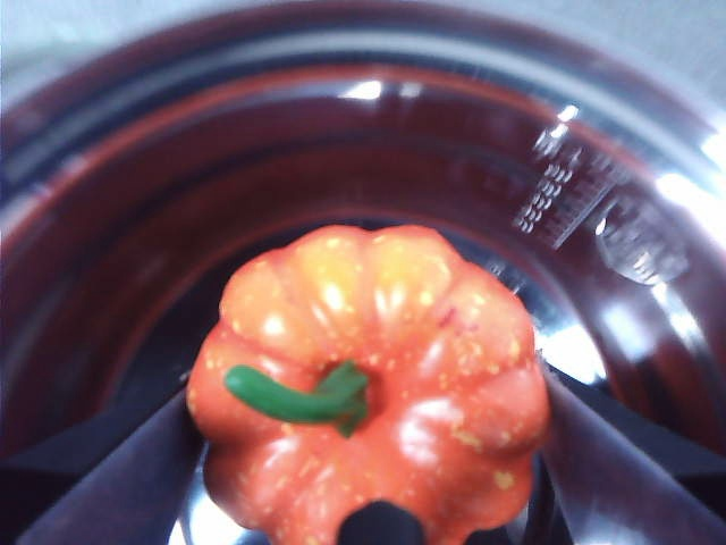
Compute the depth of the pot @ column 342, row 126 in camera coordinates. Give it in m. The estimated depth of the pot @ column 342, row 126 from the camera is 0.169m.
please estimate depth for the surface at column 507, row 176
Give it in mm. Along the camera's viewing axis, the surface at column 507, row 176 is 171mm out.
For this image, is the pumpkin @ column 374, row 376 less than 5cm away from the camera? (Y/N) N
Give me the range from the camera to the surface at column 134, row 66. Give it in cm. From the lens, the surface at column 134, row 66 is about 14.8cm away.
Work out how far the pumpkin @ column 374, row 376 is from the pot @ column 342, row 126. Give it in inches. The pumpkin @ column 374, row 376 and the pot @ column 342, row 126 sit about 3.8in from each other.
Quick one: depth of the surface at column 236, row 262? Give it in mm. The range from the camera to the surface at column 236, row 262 is 195mm.
